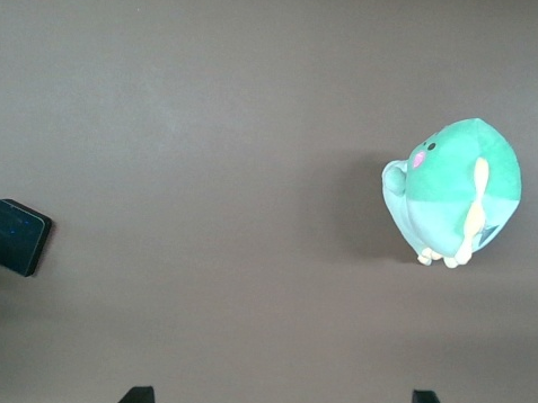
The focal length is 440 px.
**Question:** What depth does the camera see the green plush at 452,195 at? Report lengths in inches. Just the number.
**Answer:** 15.1

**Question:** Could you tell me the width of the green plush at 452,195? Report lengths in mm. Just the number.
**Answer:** 108

